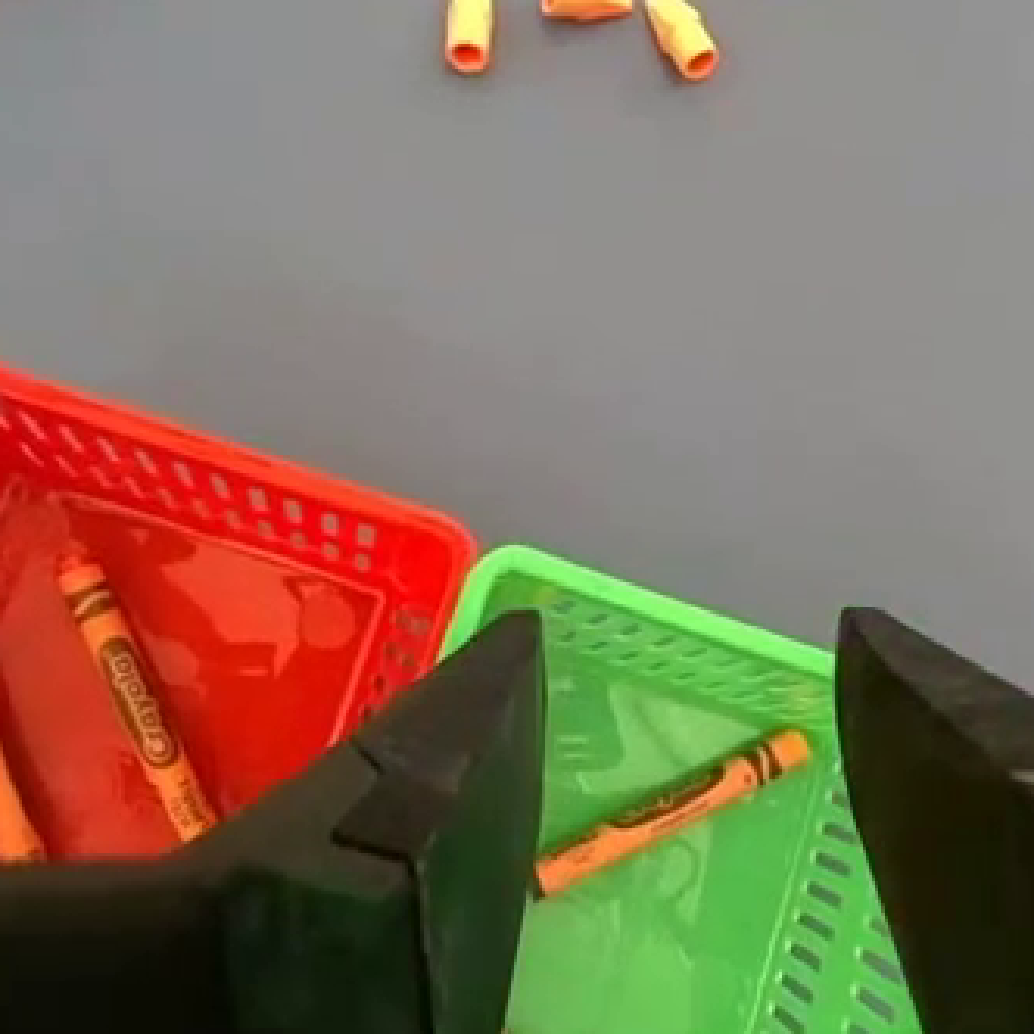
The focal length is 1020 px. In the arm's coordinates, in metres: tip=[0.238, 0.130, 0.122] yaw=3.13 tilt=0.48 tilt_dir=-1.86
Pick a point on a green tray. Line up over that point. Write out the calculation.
Green tray: at (643, 711)
Spot straight below the gripper: (598, 627)
Error right in the image ≈ 0.016 m
Error up in the image ≈ -0.022 m
Image right, in the arm's axes = (cos(yaw), sin(yaw)) = (cos(3.13), sin(3.13)) = (-1.000, 0.012)
Image up, in the arm's axes = (-sin(yaw), cos(yaw)) = (-0.012, -1.000)
Move = error right × image right + error up × image up = 0.016 × (-1.000, 0.012) + (-0.022) × (-0.012, -1.000) = (-0.016, 0.022) m
Target = tip + move = (0.238, 0.130) + (-0.016, 0.022) = (0.222, 0.152) m
Length of the move = √((-0.016)² + 0.022²) = 0.027 m
Already lined up (within 0.02 m)? 0.027 ≥ 0.02, so no
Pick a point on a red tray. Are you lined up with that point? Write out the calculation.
Red tray: at (250, 624)
Spot straight below the gripper: (598, 627)
Error right in the image ≈ -0.072 m
Error up in the image ≈ -0.002 m
Image right, in the arm's axes = (cos(yaw), sin(yaw)) = (cos(3.13), sin(3.13)) = (-1.000, 0.012)
Image up, in the arm's axes = (-sin(yaw), cos(yaw)) = (-0.012, -1.000)
Move = error right × image right + error up × image up = -0.072 × (-1.000, 0.012) + (-0.002) × (-0.012, -1.000) = (0.072, 0.001) m
Target = tip + move = (0.238, 0.130) + (0.072, 0.001) = (0.310, 0.131) m
Length of the move = √(0.072² + 0.001²) = 0.072 m
Lined up (within 0.02 m)? 0.072 ≥ 0.02, so no
